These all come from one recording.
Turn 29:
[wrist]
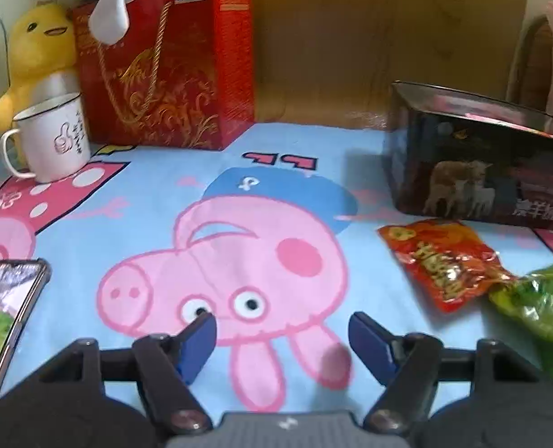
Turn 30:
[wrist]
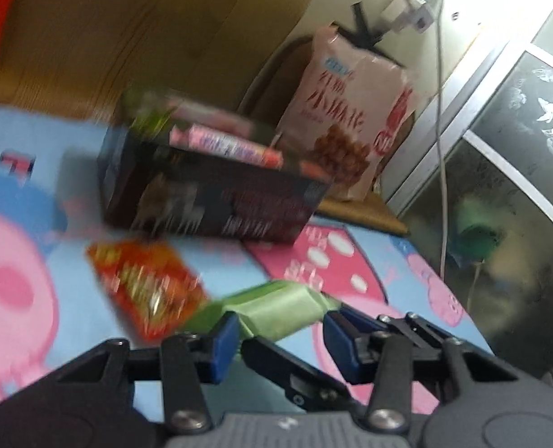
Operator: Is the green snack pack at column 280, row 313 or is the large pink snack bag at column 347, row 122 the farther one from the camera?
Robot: large pink snack bag
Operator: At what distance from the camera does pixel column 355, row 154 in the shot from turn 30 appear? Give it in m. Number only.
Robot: 0.50
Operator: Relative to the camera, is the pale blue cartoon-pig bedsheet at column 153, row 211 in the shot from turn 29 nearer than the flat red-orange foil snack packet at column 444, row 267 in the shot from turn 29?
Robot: no
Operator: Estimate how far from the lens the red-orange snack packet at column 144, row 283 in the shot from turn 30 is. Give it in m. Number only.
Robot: 0.21
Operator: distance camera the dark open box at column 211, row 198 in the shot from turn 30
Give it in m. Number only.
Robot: 0.27
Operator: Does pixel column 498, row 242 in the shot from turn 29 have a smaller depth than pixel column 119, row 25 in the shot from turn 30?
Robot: yes
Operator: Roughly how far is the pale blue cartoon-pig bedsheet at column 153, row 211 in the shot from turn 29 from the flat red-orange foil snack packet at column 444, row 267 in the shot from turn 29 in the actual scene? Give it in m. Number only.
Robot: 0.22
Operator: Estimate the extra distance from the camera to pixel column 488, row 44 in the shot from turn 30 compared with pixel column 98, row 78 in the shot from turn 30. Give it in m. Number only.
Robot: 0.20
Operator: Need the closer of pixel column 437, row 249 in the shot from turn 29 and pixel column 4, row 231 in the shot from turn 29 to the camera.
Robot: pixel column 437, row 249 in the shot from turn 29
